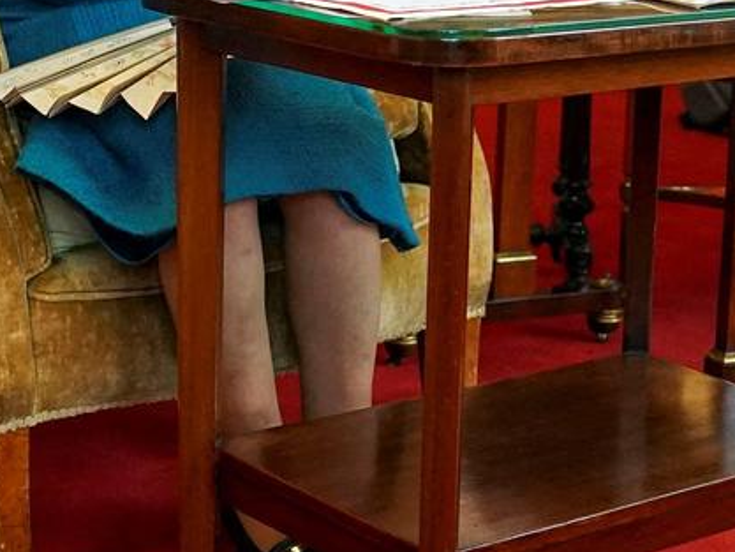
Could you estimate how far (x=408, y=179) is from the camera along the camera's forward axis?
2.46 metres

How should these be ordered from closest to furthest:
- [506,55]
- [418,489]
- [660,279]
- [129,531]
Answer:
[506,55], [418,489], [129,531], [660,279]

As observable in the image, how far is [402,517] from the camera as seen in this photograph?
1800 mm

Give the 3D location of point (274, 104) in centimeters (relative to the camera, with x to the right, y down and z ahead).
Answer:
(-10, -18, 211)

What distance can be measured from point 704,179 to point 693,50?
9.10 ft

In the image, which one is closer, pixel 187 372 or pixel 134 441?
pixel 187 372

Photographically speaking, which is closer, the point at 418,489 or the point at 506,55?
the point at 506,55

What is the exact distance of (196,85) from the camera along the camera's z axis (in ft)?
6.20

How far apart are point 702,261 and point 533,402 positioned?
1.77 metres

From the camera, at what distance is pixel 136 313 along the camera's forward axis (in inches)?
85.5

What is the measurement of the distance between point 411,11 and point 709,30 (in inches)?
10.6

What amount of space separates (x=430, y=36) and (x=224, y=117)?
54 cm

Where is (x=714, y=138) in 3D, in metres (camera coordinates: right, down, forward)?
(0.85, -0.34, 4.92)

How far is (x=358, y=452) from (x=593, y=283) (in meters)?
1.51

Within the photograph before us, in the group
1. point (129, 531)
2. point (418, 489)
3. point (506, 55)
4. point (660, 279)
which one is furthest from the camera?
point (660, 279)

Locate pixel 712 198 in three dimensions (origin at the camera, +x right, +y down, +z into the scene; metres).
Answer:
(0.57, -0.13, 3.32)

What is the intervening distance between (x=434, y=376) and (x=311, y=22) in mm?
314

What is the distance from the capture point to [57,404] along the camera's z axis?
2.15 meters

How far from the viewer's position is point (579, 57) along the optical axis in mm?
1635

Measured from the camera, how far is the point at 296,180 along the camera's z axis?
2086mm

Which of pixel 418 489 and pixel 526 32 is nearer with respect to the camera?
pixel 526 32

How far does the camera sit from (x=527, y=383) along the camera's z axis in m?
2.18

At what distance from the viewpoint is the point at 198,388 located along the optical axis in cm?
197
